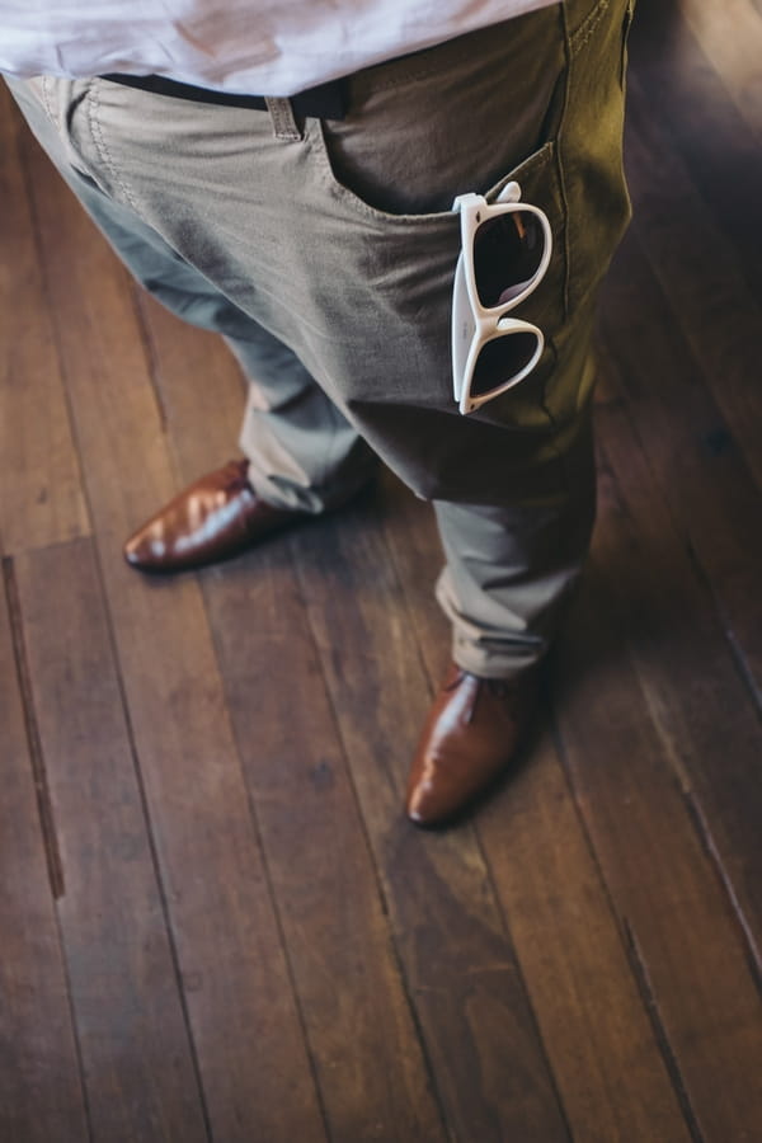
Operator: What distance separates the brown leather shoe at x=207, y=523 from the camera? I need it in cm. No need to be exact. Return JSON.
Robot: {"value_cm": 168}
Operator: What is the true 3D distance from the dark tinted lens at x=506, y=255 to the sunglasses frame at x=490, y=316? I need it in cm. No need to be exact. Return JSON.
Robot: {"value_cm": 4}
